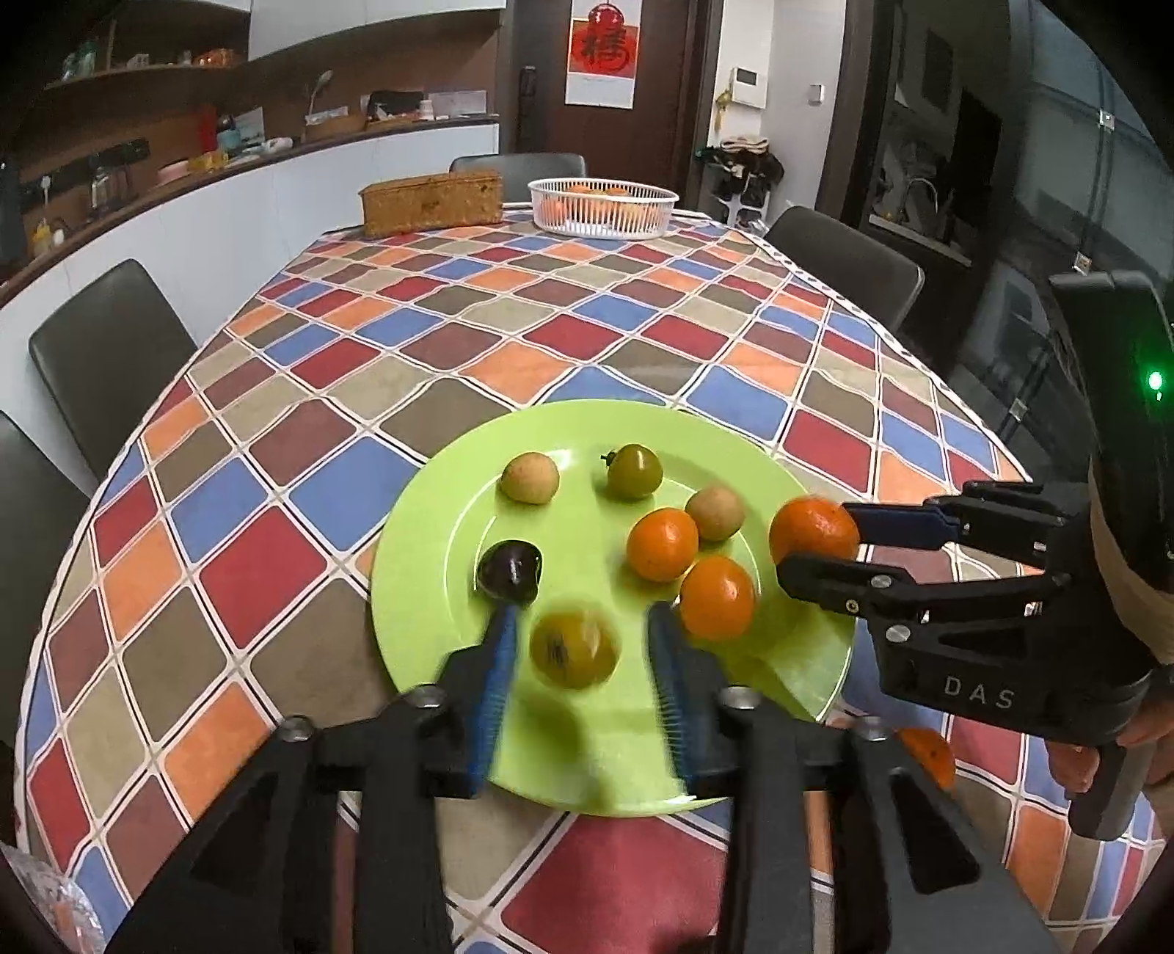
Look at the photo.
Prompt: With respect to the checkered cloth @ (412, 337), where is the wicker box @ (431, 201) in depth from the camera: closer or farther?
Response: Farther.

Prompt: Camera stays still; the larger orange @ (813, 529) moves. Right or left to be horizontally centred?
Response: Left.

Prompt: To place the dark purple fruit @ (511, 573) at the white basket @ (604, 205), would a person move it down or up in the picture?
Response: Up.

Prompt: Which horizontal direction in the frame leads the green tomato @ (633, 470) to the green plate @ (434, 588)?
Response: Left.

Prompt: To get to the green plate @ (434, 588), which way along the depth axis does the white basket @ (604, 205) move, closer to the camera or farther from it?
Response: Closer.

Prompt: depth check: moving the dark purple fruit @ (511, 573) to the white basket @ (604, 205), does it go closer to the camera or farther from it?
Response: Farther.

